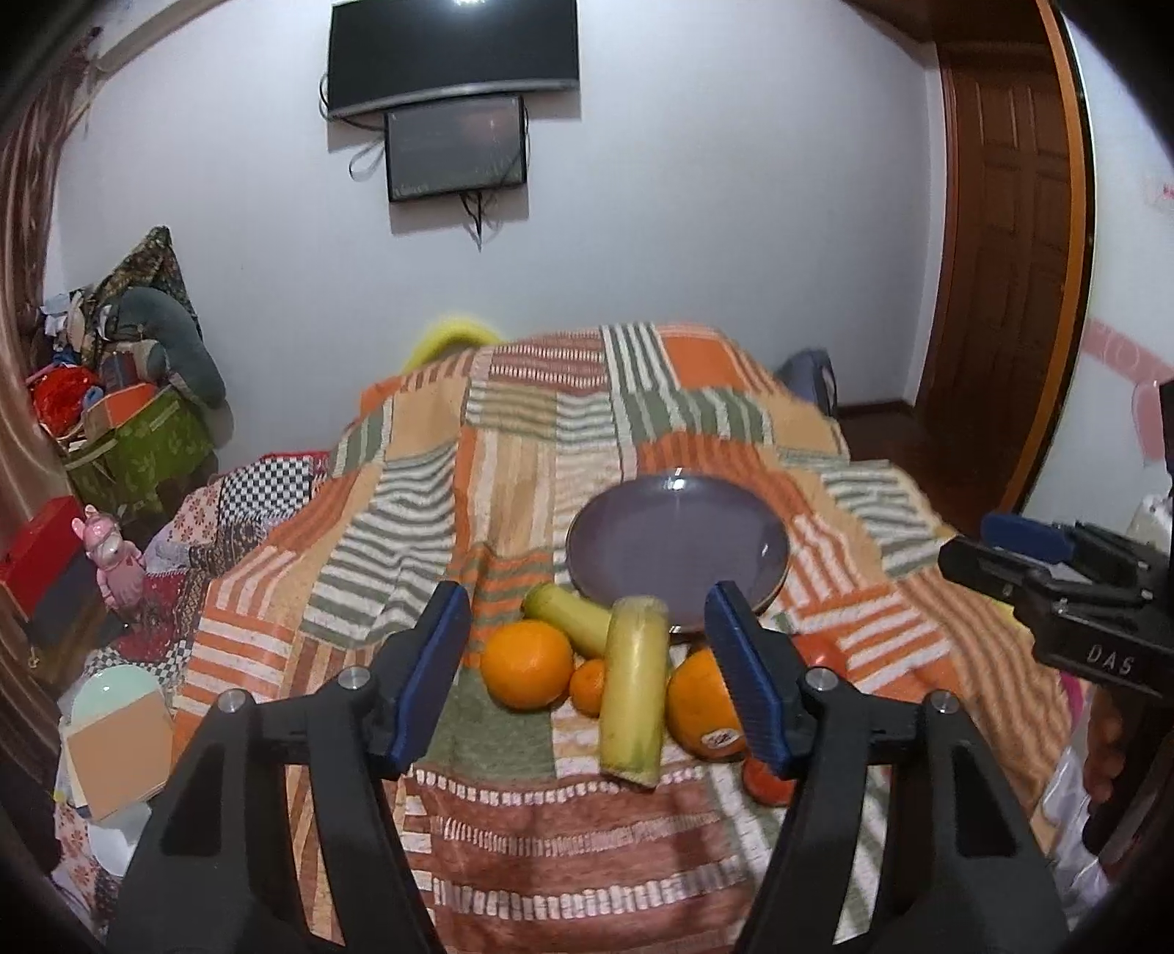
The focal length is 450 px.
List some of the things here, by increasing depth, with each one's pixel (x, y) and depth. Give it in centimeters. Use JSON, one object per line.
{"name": "red tomato", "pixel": [758, 780], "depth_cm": 18.9}
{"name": "orange fruit", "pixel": [701, 715], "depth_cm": 21.6}
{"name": "green cylindrical vegetable", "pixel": [632, 718], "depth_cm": 22.0}
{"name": "red tomato", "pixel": [816, 650], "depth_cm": 24.3}
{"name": "orange fruit", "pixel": [587, 683], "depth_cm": 26.1}
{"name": "orange fruit", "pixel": [526, 665], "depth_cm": 26.3}
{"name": "green cylindrical vegetable", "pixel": [585, 623], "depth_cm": 30.1}
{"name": "gray round plate", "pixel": [670, 536], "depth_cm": 40.1}
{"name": "small black monitor", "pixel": [467, 144], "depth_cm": 95.4}

